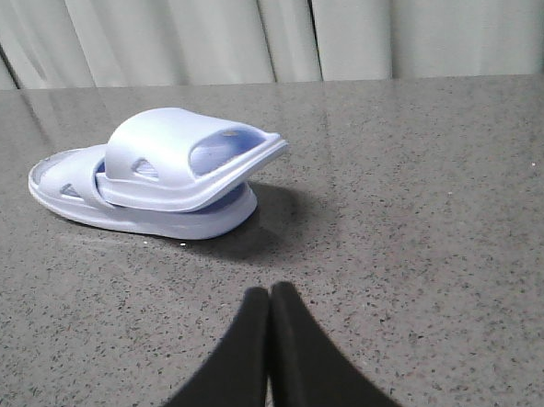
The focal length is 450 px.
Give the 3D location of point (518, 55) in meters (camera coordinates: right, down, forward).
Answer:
(0.276, -0.166, 0.507)

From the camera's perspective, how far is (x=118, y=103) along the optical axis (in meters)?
0.726

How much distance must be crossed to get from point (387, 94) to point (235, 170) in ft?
1.059

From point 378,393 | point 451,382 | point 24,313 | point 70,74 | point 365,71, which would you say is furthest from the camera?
point 70,74

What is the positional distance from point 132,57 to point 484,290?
669 mm

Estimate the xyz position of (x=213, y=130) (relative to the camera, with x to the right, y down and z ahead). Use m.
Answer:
(-0.042, -0.051, 0.317)

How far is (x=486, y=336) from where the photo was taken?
0.243 metres

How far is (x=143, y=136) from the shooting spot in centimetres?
31.7

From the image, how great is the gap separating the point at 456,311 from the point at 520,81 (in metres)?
0.354

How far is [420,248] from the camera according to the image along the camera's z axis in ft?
1.016

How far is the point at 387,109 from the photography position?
0.509 meters

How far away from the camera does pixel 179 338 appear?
11.17 inches

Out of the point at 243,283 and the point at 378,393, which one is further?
the point at 243,283

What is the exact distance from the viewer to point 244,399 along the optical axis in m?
0.068

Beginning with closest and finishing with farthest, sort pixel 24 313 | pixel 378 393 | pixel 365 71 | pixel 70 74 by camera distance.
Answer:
pixel 378 393 < pixel 24 313 < pixel 365 71 < pixel 70 74

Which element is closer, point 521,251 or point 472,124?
point 521,251

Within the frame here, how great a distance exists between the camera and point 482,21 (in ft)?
1.664

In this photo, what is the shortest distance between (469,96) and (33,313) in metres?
0.467

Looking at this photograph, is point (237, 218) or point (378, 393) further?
point (237, 218)

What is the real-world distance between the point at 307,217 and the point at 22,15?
0.718 metres

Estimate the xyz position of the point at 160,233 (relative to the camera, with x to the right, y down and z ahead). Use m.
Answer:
(-0.093, 0.025, 0.375)

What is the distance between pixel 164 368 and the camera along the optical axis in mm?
267

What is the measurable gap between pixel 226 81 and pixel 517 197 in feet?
1.596
